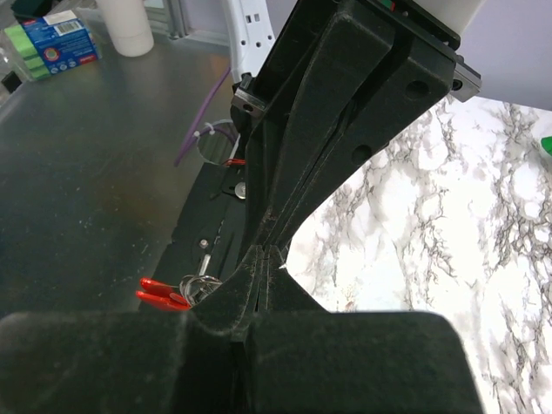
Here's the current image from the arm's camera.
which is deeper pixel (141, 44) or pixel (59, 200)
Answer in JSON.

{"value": "pixel (141, 44)"}

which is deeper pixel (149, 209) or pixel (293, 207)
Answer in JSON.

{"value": "pixel (149, 209)"}

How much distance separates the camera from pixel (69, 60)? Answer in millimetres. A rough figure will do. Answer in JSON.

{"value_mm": 632}

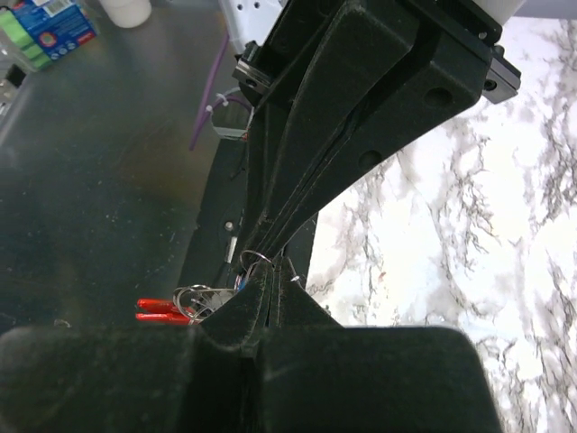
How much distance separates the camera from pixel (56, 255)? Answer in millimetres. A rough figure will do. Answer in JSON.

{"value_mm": 484}

